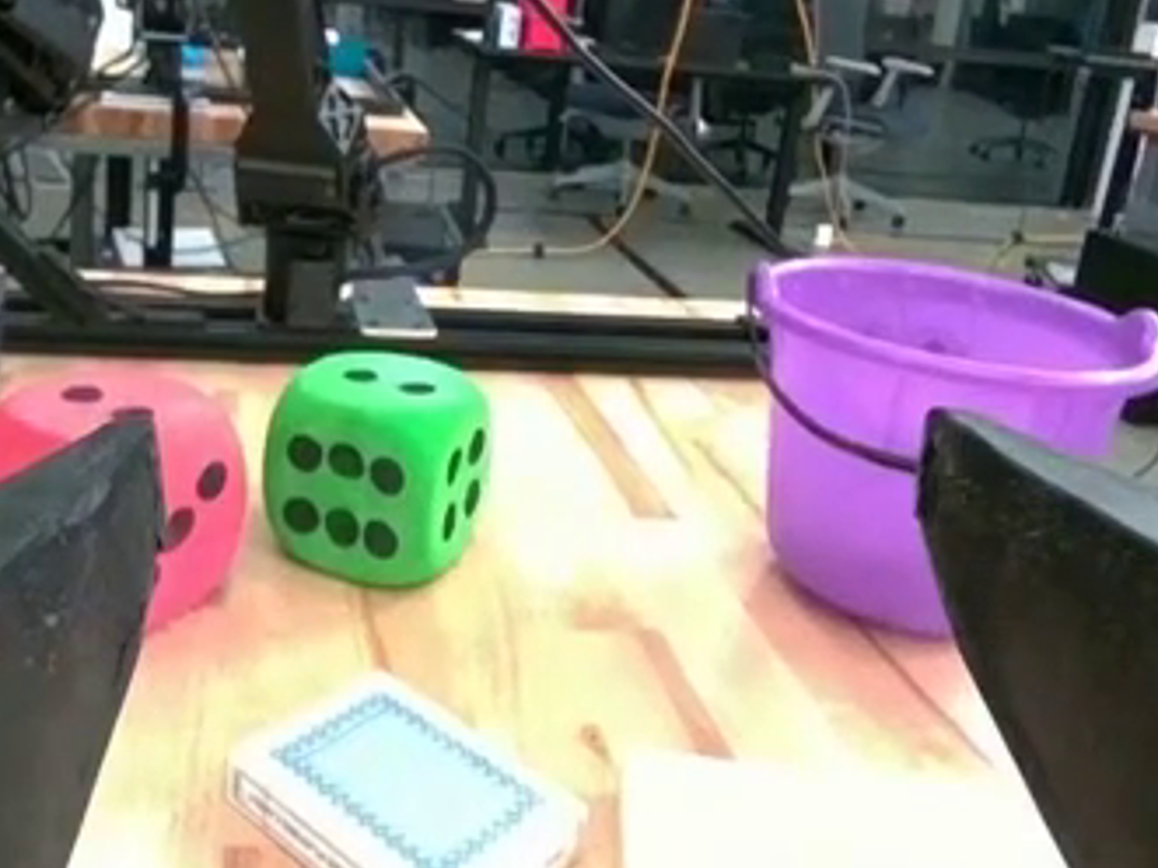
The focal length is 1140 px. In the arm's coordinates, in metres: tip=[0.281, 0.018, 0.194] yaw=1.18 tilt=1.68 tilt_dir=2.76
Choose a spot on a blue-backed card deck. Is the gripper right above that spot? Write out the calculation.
Blue-backed card deck: pixel (435, 834)
Going straight down, the gripper lands: below the image
Gap right in the image ≈ -0.004 m
Gap up in the image ≈ 0.176 m
Image right, in the arm's axes = (cos(yaw), sin(yaw)) = (cos(1.18), sin(1.18)) = (0.381, 0.925)
Image up, in the arm's axes = (-sin(yaw), cos(yaw)) = (-0.925, 0.381)
Move = gap right · image right + gap up · image up = -0.004 · (0.381, 0.925) + 0.176 · (-0.925, 0.381) = (-0.164, 0.063) m
Goal = tip + move = (0.281, 0.018) + (-0.164, 0.063) = (0.117, 0.081) m
Distance to move = √((-0.164)² + 0.063²) = 0.176 m
Lined up (within 0.02 m)? 0.176 ≥ 0.02, so no
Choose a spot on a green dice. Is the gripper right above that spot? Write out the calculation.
Green dice: pixel (379, 453)
Going straight down, the gripper lands: below the image
Gap right in the image ≈ -0.032 m
Gap up in the image ≈ 0.332 m
Image right, in the arm's axes = (cos(yaw), sin(yaw)) = (cos(1.18), sin(1.18)) = (0.381, 0.925)
Image up, in the arm's axes = (-sin(yaw), cos(yaw)) = (-0.925, 0.381)
Move = gap right · image right + gap up · image up = -0.032 · (0.381, 0.925) + 0.332 · (-0.925, 0.381) = (-0.319, 0.097) m
Goal = tip + move = (0.281, 0.018) + (-0.319, 0.097) = (-0.038, 0.115) m
Distance to move = √((-0.319)² + 0.097²) = 0.333 m
Lined up (within 0.02 m)? 0.333 ≥ 0.02, so no
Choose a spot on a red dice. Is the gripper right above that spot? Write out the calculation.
Red dice: pixel (68, 404)
Going straight down, the gripper lands: below the image
Gap right in the image ≈ -0.154 m
Gap up in the image ≈ 0.315 m
Image right, in the arm's axes = (cos(yaw), sin(yaw)) = (cos(1.18), sin(1.18)) = (0.381, 0.925)
Image up, in the arm's axes = (-sin(yaw), cos(yaw)) = (-0.925, 0.381)
Move = gap right · image right + gap up · image up = -0.154 · (0.381, 0.925) + 0.315 · (-0.925, 0.381) = (-0.350, -0.022) m
Goal = tip + move = (0.281, 0.018) + (-0.350, -0.022) = (-0.069, -0.004) m
Distance to move = √((-0.350)² + (-0.022)²) = 0.351 m
Lined up (within 0.02 m)? 0.351 ≥ 0.02, so no
